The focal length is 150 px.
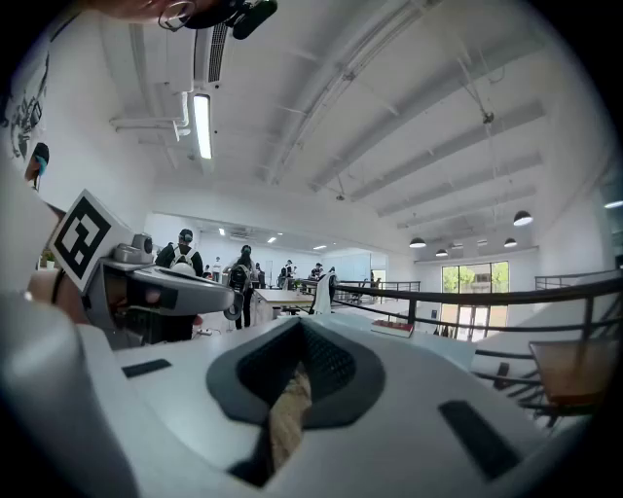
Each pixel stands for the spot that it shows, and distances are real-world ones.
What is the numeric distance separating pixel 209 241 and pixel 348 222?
5.436 metres

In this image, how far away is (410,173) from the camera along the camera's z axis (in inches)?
117.42

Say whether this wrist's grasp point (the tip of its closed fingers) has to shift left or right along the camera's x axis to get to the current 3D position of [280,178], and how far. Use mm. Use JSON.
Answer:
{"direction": "left", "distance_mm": 651}

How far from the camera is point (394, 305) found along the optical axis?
17.222ft

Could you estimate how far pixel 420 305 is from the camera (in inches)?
206.74

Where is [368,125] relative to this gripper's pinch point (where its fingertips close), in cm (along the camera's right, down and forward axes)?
(112.9, -228.8, 200.7)

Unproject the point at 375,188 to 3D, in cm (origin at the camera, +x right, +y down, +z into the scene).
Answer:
(199.5, -175.4, 390.2)

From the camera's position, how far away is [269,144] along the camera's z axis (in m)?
2.575

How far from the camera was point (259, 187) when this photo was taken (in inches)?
142.92

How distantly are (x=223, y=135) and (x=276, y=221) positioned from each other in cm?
229.0

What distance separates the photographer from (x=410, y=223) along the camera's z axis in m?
5.187

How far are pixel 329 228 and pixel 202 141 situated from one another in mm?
3721

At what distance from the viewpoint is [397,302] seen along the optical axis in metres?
5.350

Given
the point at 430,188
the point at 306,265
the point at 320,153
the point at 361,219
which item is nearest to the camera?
the point at 320,153

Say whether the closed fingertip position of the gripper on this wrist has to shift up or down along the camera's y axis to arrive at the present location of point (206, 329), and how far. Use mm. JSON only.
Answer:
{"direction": "down", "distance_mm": 1476}

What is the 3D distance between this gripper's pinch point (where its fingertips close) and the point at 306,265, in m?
5.935

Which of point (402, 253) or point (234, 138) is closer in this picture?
point (234, 138)

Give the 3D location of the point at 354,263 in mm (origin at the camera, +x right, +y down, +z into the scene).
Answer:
(1977, 624, 5899)

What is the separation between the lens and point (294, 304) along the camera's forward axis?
79.10 inches

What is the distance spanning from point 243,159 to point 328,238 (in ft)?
10.334

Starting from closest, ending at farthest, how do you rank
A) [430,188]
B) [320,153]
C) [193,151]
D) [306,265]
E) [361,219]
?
[193,151]
[320,153]
[430,188]
[361,219]
[306,265]

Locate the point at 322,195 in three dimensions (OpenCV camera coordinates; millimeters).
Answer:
(485, -1649, 4395)

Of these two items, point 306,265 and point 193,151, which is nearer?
point 193,151

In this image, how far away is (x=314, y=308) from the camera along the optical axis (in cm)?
179.8

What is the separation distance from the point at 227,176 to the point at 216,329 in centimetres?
356.0

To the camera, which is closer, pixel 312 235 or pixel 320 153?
pixel 320 153

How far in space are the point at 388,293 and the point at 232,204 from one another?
3.598 metres
